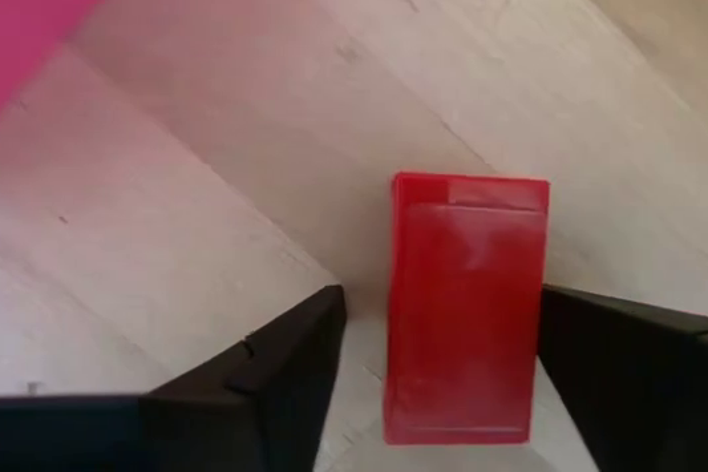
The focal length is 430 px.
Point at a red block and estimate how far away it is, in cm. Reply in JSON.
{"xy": [469, 220], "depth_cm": 9.1}
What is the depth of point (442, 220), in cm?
9.1
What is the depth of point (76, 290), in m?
0.102
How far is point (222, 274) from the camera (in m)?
0.103
